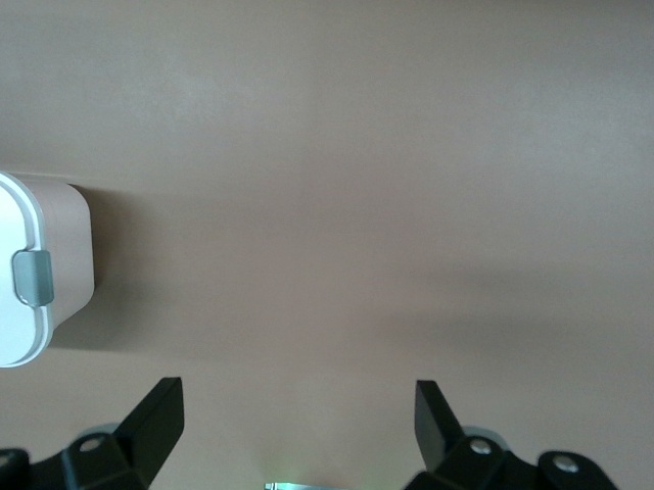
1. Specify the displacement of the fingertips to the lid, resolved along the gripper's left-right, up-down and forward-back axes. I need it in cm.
32.6cm to the left / 0.4cm up / 27.9cm forward
